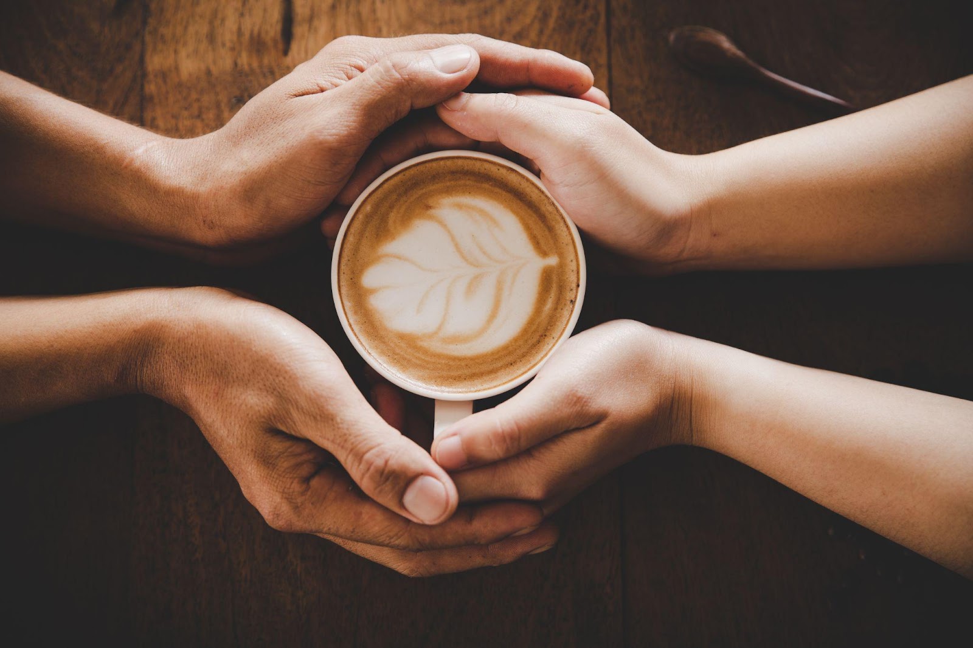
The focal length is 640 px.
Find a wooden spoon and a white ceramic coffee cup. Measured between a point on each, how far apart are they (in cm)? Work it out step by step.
Wooden spoon: pixel (739, 66), depth ≈ 29.3 cm
White ceramic coffee cup: pixel (455, 401), depth ≈ 24.5 cm
Difference in the image plane ≈ 19.5 cm
Depth difference = 29.3 - 24.5 = 4.8 cm
Distance = √(difference in the image plane² + depth difference²) = √(19.5² + 4.8²) = 20.1 cm
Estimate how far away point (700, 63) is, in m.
0.295
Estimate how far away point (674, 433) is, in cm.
26.8
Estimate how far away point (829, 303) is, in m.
0.291
